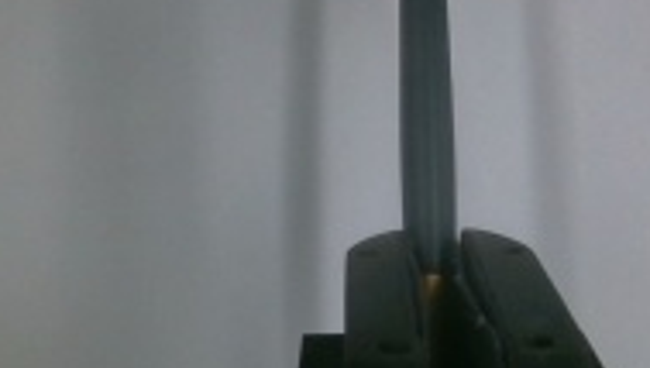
Operator: Tell me the distance from the viewpoint to point (104, 139). Give it in millimetres. A rough figure will do. Just the number.
Robot: 179
Operator: Work out how far point (108, 263) is from the camera's viewpoint. Give it in millimetres. A rough figure will do. Just the number.
Robot: 176
Operator: What's the camera depth reading for point (479, 197) (millimetres)? A rough figure will do. Just the number.
Robot: 181
Operator: Depth of point (620, 263) from the viewer (millimetres)? A rough figure will do. Just the number.
Robot: 181
Operator: Could you tell me how far apart point (472, 36) and point (634, 36) really are (millimetres)? A rough figure will do. Just the number.
Robot: 42
Operator: Tell me how far into the scene point (624, 12) sits, measured from the camera. Give it in millimetres. A rough figure will do. Just the number.
Robot: 188
Operator: How much distance separates the camera from point (472, 36) (millimetres)? A rough figure will do. Just the number.
Robot: 186
